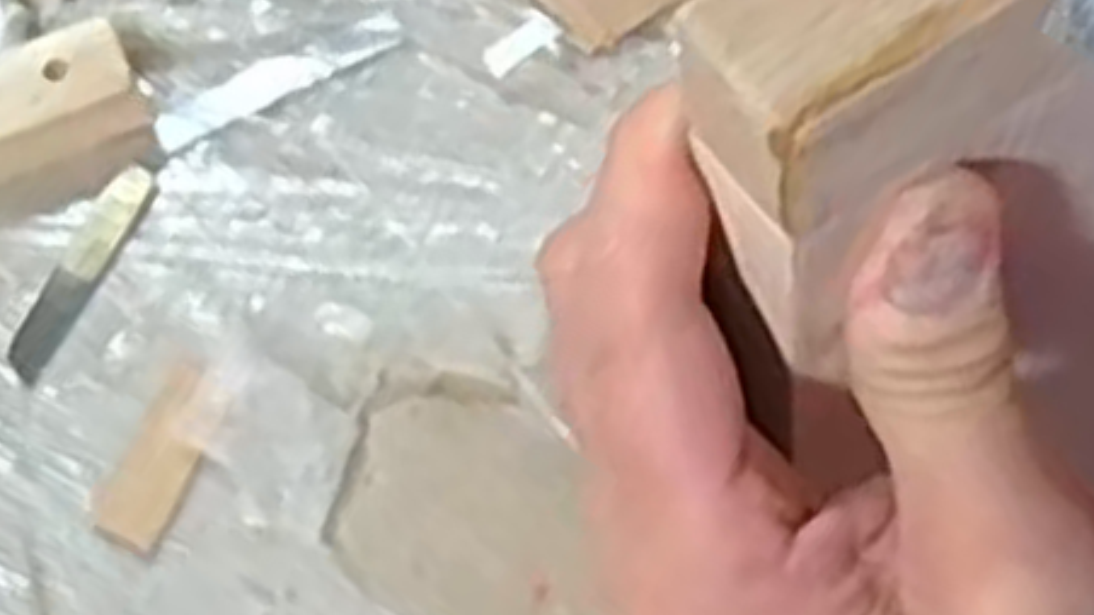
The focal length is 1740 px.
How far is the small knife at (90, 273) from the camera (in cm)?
65.2
